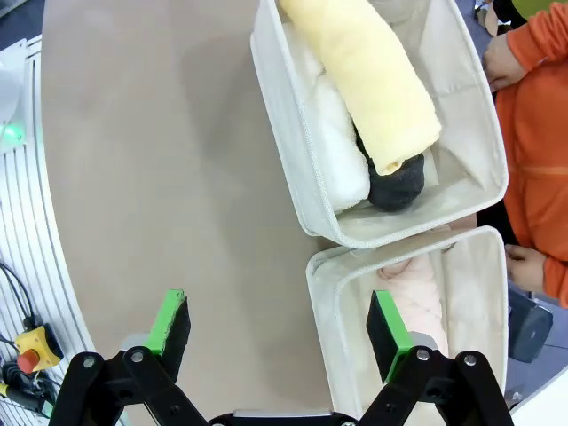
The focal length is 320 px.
Tell me the distance from the viewpoint to pixel <122, 240>.
(a) 169 mm (b) 360 mm
b
Tell me the distance from the viewpoint to pixel <202, 375>.
(a) 3087 mm (b) 794 mm (c) 1566 mm (d) 403 mm
d
Let me know the depth of pixel <275, 295>.
(a) 412 mm (b) 95 mm (c) 198 mm (d) 46 mm
a
From the camera's point of view, is pixel <245, 178> more than 200 mm away?
(a) No (b) Yes
b
